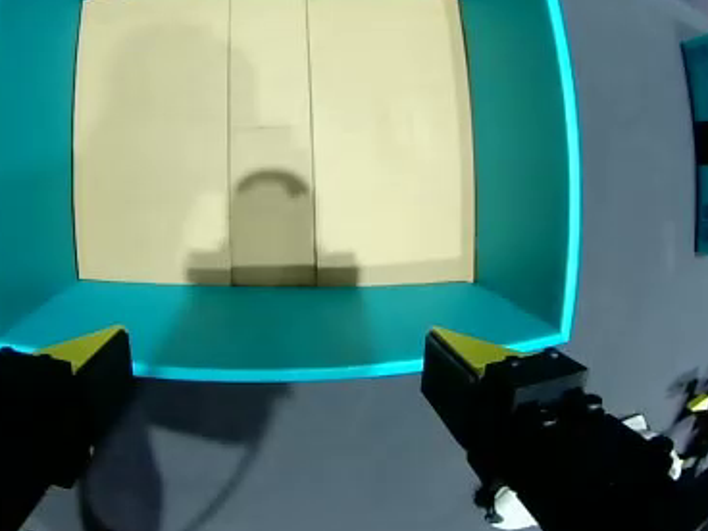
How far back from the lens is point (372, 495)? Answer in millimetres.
about 407 millimetres

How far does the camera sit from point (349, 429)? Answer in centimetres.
about 38.2 centimetres

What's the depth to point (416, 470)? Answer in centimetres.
about 40.9 centimetres

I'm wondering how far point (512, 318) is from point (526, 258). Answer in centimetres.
about 4.4 centimetres

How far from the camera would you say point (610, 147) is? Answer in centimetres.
about 37.8 centimetres

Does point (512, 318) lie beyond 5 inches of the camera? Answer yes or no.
yes

